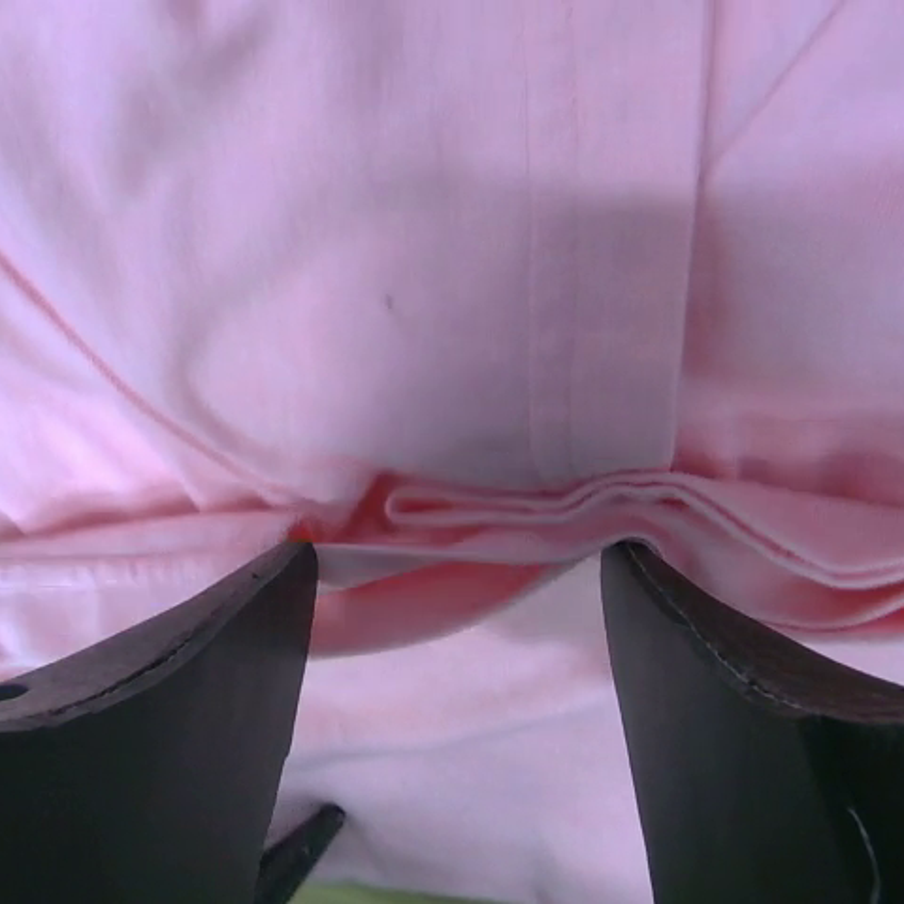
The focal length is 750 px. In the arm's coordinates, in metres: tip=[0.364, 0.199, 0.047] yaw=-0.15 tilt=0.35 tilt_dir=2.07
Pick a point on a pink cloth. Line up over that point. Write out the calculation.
Pink cloth: pixel (464, 296)
Going straight down, the gripper lands at: (455, 553)
Error right in the image ≈ 0.003 m
Error up in the image ≈ 0.054 m
Image right, in the arm's axes = (cos(yaw), sin(yaw)) = (cos(-0.15), sin(-0.15)) = (0.989, -0.149)
Image up, in the arm's axes = (-sin(yaw), cos(yaw)) = (0.149, 0.989)
Move = error right × image right + error up × image up = 0.003 × (0.989, -0.149) + 0.054 × (0.149, 0.989) = (0.011, 0.053) m
Goal = tip + move = (0.364, 0.199) + (0.011, 0.053) = (0.375, 0.252) m
Distance to move = √(0.011² + 0.053²) = 0.054 m
Lined up already (within 0.02 m)? 0.054 ≥ 0.02, so no
